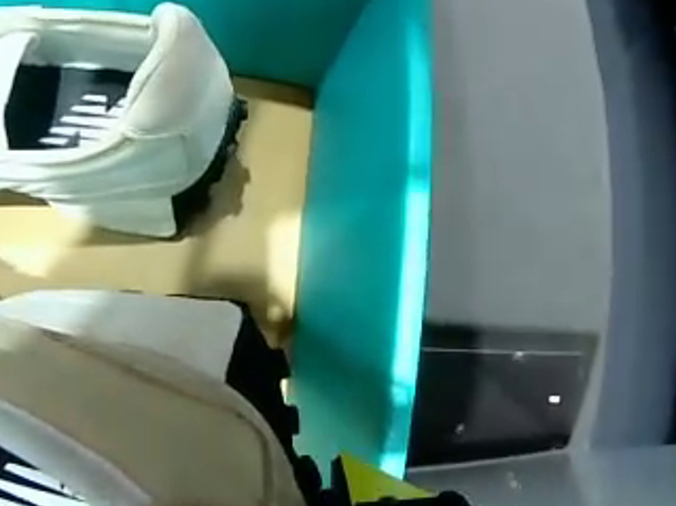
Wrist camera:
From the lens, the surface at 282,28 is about 20.9 cm away.
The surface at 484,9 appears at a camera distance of 33.1 cm.
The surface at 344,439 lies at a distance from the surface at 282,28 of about 19.5 cm.
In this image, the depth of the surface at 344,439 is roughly 16.4 cm.
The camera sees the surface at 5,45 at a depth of 13.1 cm.
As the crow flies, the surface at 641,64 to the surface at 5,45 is 213.6 cm.
